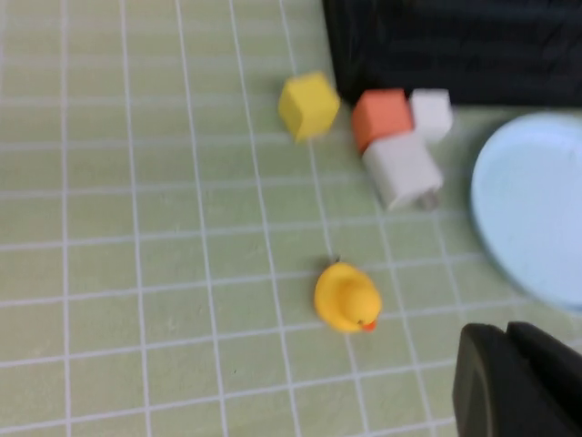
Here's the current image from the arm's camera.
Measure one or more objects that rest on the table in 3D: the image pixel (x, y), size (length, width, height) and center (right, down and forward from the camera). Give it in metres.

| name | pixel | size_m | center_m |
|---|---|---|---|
| yellow rubber duck | [346, 298] | [0.046, 0.042, 0.039] | [0.039, 0.056, 0.391] |
| yellow block | [308, 106] | [0.041, 0.039, 0.036] | [0.013, -0.090, 0.455] |
| white block | [403, 171] | [0.055, 0.046, 0.028] | [0.089, -0.036, 0.452] |
| orange block | [377, 114] | [0.041, 0.040, 0.035] | [0.074, -0.079, 0.465] |
| white block | [431, 110] | [0.041, 0.035, 0.027] | [0.117, -0.086, 0.482] |

